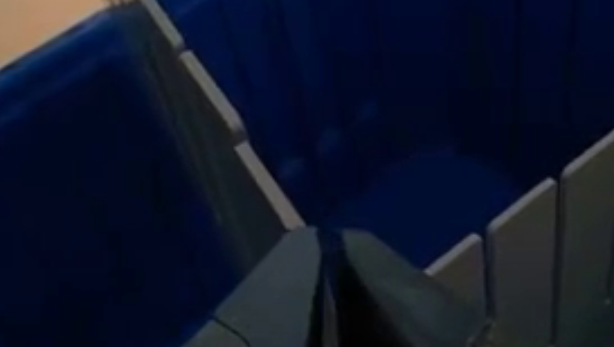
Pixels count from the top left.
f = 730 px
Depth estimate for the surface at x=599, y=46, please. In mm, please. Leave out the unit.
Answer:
368
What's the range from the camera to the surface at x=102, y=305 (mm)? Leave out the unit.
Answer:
362
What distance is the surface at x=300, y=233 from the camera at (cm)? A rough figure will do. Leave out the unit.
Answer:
10
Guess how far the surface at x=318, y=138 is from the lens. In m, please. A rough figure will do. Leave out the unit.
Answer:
0.43
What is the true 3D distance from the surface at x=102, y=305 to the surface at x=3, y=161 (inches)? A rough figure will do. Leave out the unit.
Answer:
4
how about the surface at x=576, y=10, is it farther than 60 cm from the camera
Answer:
No
